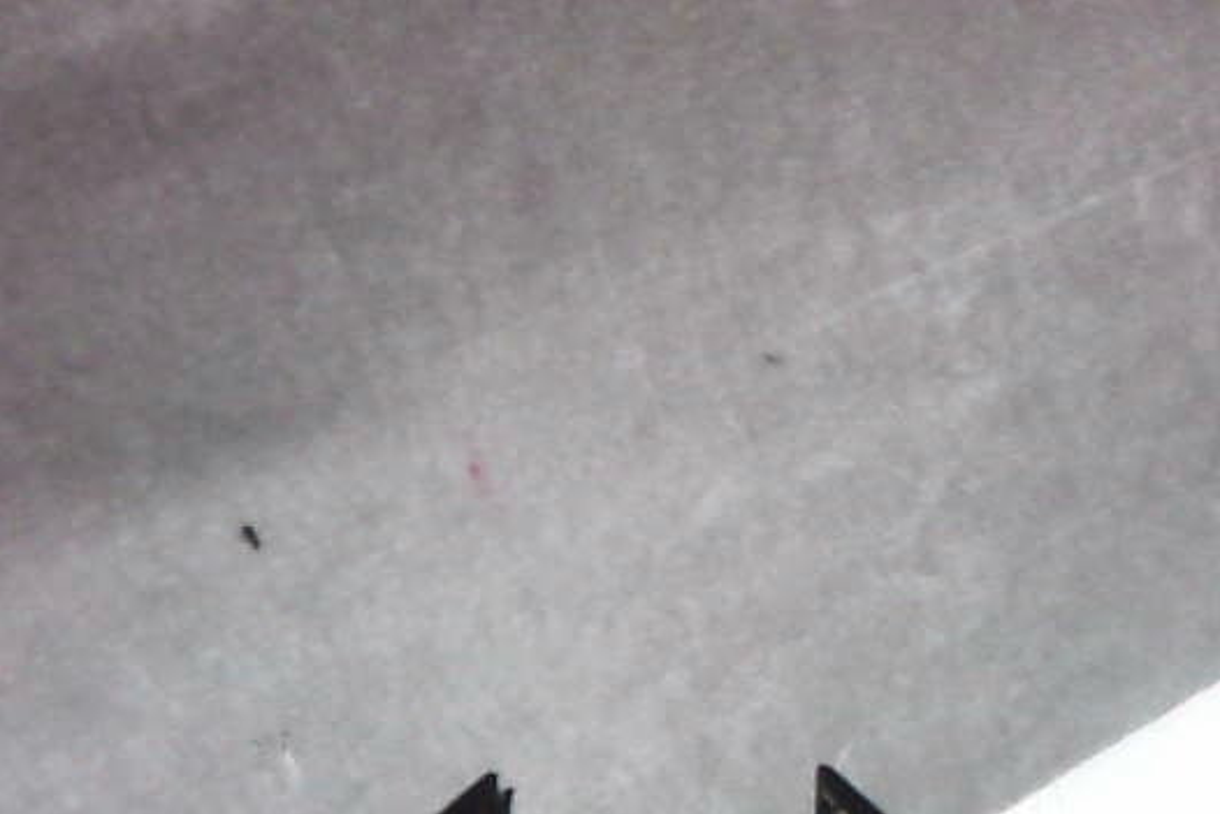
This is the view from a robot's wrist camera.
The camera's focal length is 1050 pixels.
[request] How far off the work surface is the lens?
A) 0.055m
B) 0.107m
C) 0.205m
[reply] C)
